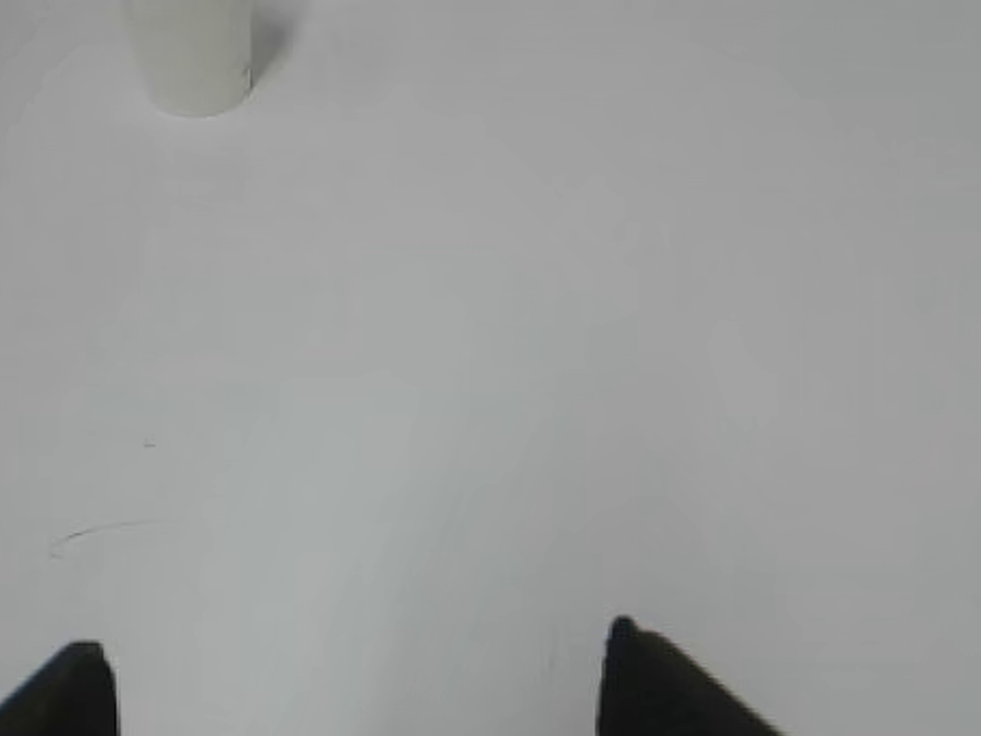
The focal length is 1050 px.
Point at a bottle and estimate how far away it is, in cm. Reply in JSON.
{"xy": [192, 44], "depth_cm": 49.5}
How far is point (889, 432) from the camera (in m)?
0.417
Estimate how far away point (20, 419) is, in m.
0.414
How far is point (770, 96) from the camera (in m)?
0.538
